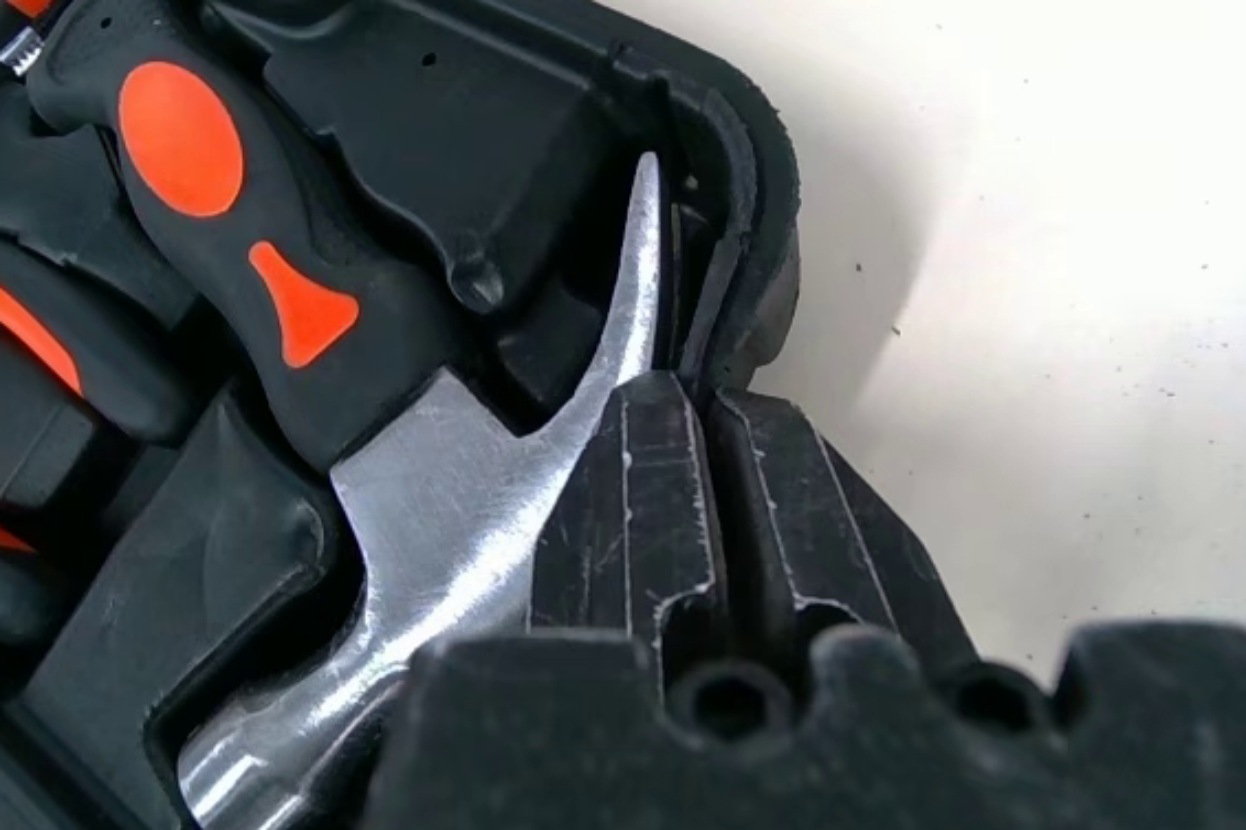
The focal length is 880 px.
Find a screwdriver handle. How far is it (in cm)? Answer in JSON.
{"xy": [344, 326], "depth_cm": 12.2}
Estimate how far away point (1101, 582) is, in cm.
11.1
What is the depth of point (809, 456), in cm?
8.1
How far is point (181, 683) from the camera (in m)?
0.12
